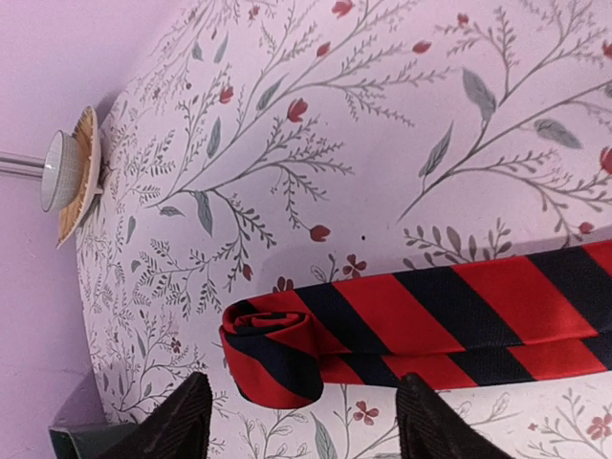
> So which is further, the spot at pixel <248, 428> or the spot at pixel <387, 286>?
The spot at pixel <248, 428>.
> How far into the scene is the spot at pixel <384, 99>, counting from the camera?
6.0 inches.
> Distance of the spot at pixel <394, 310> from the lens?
5.1 inches.
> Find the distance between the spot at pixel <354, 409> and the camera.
5.8 inches.
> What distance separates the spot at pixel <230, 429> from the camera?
7.8 inches.
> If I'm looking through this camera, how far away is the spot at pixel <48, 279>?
16.6 inches.
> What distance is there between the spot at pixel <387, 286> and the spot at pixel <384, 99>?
3.6 inches.
